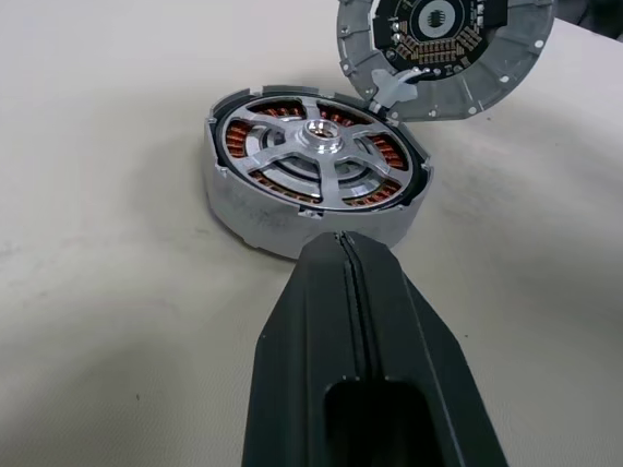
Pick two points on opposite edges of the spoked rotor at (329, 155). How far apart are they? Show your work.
True size ≈ 7.6 cm
Opposite edges: (223, 129), (411, 176)
Size in the image = √((411 - 223)² + (176 - 129)²) = 194 px
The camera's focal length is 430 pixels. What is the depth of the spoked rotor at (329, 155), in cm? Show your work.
Depth = focal length × true size / size in the image = 430 × 7.6 / 194 = 16.8 cm
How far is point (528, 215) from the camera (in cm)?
21.1
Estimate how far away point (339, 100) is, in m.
0.20
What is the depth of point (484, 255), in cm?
18.0
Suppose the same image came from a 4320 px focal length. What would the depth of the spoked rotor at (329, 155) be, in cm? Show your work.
Depth = focal length × true size / size in the image = 4320 × 7.6 / 194 = 169.2 cm
